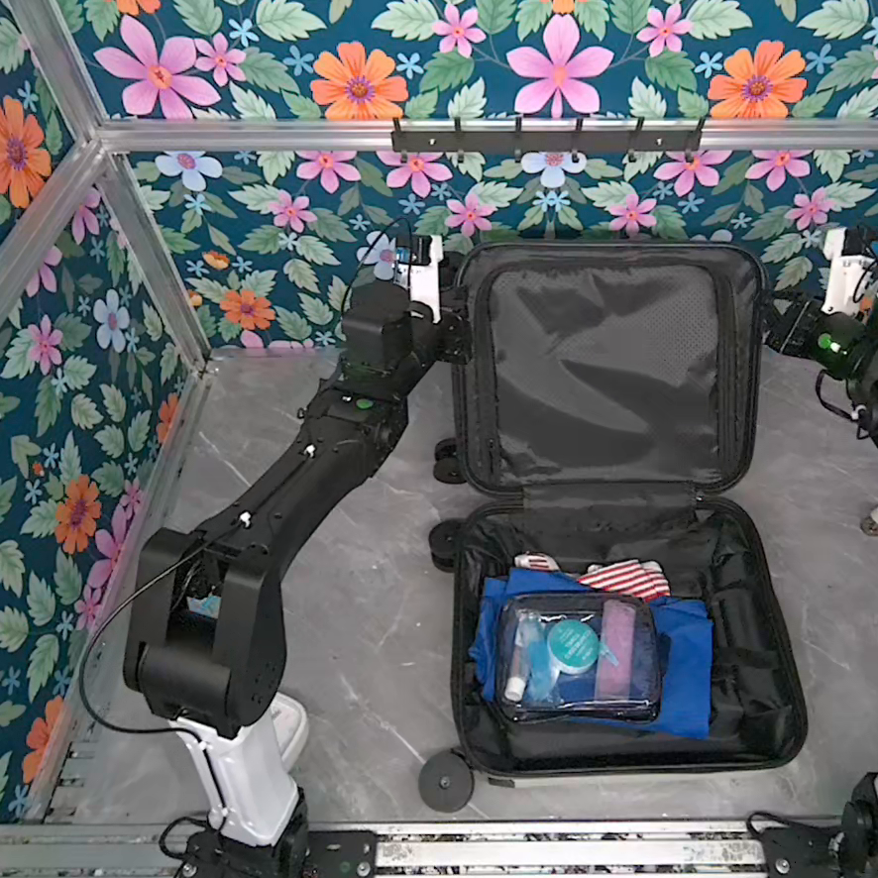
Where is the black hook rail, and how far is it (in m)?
(456, 139), 0.931 m
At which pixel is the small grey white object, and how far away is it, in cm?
(877, 521), 99.0 cm
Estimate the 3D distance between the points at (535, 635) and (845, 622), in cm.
40.7
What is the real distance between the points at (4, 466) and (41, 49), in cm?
48.6
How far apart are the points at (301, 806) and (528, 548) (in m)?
0.406
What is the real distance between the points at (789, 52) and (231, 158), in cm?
72.8
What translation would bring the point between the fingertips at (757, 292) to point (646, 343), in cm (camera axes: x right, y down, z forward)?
-12.1, 5.4, 4.9
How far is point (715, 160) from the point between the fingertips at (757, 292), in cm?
25.4
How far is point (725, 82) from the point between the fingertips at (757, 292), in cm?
28.2
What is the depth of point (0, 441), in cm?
79.8
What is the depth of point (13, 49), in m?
0.821
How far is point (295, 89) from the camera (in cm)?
91.4
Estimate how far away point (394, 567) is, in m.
0.977
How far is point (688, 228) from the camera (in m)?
1.084
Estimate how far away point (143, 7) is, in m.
0.834
